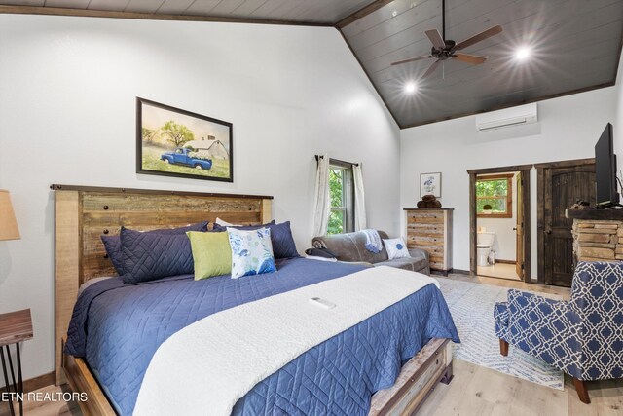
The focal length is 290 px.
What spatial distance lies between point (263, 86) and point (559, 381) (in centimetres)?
384

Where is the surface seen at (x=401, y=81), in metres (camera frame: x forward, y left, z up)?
(5.05, -1.58, 2.22)

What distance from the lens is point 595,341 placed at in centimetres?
181

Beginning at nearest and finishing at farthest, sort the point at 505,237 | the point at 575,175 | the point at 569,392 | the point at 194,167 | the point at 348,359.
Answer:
1. the point at 348,359
2. the point at 569,392
3. the point at 194,167
4. the point at 575,175
5. the point at 505,237

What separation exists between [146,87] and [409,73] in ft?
13.2

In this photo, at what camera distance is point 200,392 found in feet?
2.81

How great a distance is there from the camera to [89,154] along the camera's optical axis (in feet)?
7.20

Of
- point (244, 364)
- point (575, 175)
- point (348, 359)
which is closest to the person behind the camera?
point (244, 364)

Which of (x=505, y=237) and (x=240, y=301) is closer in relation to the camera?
(x=240, y=301)

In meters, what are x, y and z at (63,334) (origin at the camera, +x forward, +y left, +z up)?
(2.04, 1.76, -0.90)

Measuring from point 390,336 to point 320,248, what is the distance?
2199 millimetres

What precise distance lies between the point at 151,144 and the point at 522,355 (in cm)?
365

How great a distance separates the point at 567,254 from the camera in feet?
14.7

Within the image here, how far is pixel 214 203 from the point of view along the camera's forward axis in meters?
2.90

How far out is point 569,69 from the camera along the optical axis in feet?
13.5

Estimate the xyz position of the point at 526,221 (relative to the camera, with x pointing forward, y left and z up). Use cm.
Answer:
(484, -362, -23)

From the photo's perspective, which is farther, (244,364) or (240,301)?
(240,301)

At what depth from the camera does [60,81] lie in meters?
2.08

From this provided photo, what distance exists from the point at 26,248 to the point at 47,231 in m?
0.15

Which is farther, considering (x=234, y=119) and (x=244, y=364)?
(x=234, y=119)

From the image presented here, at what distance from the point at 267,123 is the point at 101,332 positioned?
267cm

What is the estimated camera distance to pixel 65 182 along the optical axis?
2088mm

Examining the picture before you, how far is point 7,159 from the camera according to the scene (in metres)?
1.88
